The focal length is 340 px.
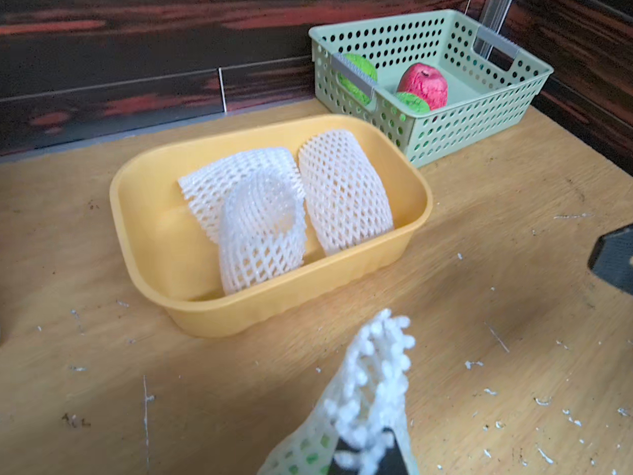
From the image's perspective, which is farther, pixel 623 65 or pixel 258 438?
pixel 623 65

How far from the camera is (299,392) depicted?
249 mm

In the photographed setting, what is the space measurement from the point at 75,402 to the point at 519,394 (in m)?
0.323

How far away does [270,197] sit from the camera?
264 mm

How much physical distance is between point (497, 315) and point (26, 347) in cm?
37.2

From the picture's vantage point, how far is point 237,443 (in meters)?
0.227

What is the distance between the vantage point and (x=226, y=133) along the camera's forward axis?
0.326 metres

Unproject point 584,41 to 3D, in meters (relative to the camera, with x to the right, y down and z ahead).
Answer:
(0.424, -0.291, 0.497)

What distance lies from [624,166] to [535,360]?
437 mm

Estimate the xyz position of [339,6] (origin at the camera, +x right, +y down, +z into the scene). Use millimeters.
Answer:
(35, -288, 468)

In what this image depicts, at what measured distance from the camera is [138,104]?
1.406 feet

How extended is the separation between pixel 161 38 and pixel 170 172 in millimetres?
169

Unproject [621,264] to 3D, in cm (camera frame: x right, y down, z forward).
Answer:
(12.9, 1.1, 12.7)

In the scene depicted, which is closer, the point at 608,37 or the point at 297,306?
the point at 297,306

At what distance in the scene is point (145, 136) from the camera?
16.36 inches

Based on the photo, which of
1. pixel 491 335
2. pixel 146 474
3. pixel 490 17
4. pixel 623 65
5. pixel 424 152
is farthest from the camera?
pixel 490 17

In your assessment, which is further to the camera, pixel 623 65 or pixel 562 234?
pixel 623 65

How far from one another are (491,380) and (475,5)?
61.7cm

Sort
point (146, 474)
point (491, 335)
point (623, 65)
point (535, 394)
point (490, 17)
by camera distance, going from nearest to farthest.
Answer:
point (146, 474), point (535, 394), point (491, 335), point (623, 65), point (490, 17)

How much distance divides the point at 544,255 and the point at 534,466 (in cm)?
20.8

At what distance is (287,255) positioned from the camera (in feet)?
0.807

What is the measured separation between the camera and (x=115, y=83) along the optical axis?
0.403 metres

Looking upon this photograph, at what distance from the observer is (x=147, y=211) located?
31.6 centimetres
